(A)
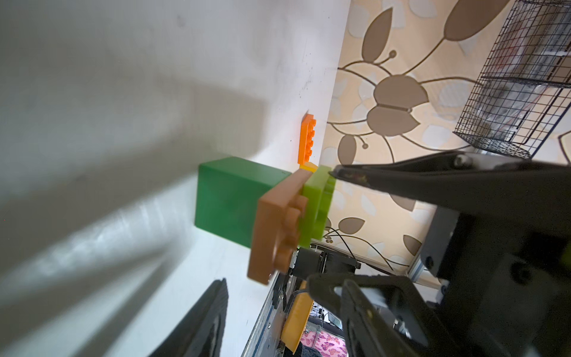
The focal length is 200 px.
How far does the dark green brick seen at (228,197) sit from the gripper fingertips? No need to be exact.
5 centimeters
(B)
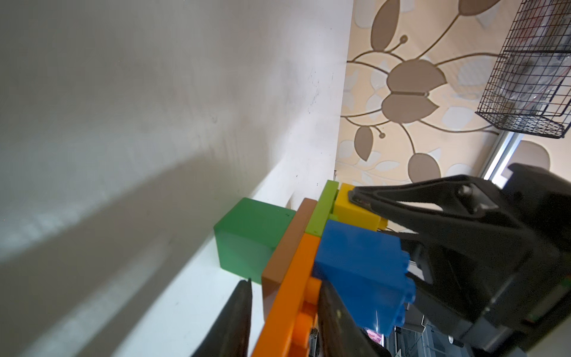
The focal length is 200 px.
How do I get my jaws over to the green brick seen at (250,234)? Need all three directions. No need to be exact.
Left: 2 centimeters, then up: 1 centimeter, then forward: 2 centimeters
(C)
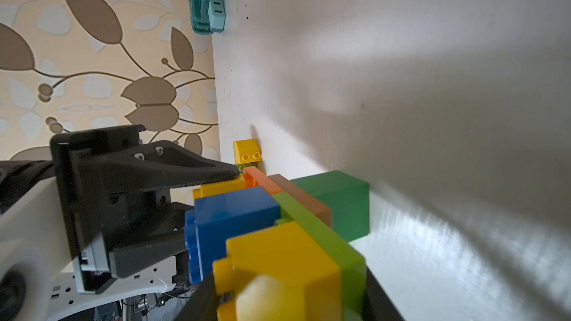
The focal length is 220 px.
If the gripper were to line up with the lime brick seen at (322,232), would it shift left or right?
Right
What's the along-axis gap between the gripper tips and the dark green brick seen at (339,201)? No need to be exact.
4 centimeters
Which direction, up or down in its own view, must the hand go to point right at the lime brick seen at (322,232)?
Up
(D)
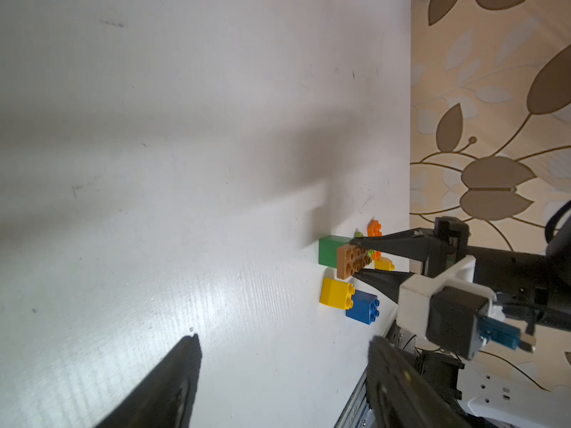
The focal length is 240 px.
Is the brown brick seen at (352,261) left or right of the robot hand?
Right
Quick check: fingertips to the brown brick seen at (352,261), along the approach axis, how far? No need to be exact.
17 centimeters
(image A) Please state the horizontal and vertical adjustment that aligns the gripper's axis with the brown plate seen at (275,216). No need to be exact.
Left: 0 centimeters, then up: 5 centimeters
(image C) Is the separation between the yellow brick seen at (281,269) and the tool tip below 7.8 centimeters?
Yes
